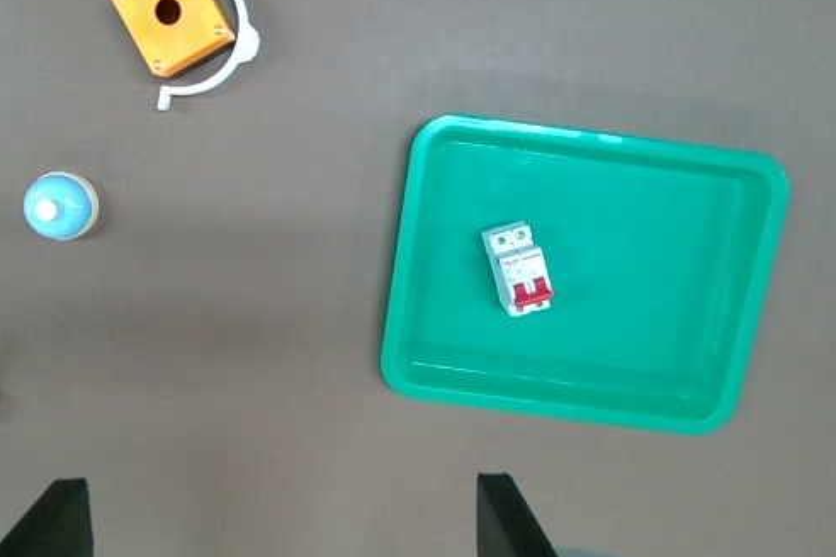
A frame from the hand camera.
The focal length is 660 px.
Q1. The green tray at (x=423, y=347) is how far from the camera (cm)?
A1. It's roughly 63.7 centimetres from the lens.

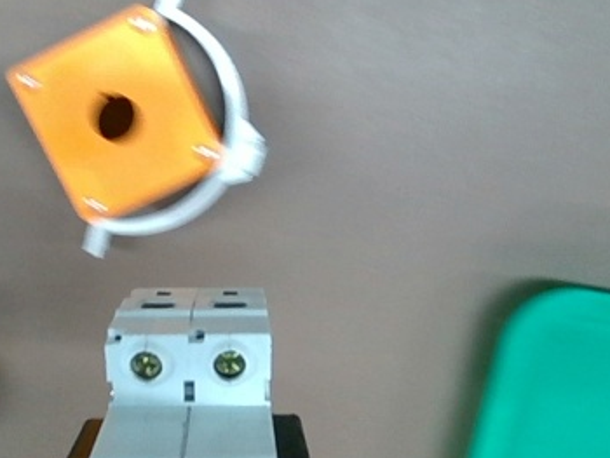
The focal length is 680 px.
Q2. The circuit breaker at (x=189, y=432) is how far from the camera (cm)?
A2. It's roughly 14.0 centimetres from the lens.

